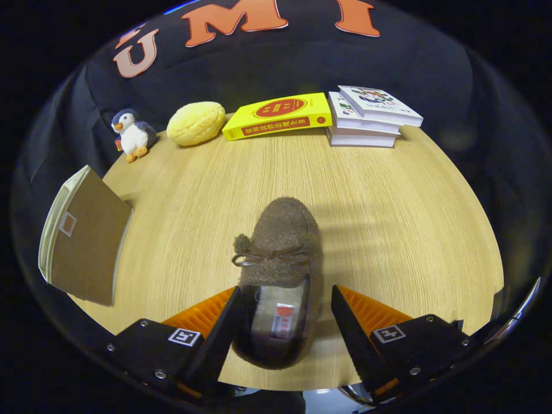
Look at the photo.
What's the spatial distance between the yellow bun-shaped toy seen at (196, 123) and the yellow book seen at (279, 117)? About 20.9 centimeters
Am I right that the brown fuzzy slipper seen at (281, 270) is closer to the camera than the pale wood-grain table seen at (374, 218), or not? Yes
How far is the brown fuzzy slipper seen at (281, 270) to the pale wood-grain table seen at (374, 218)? About 17.7 centimeters
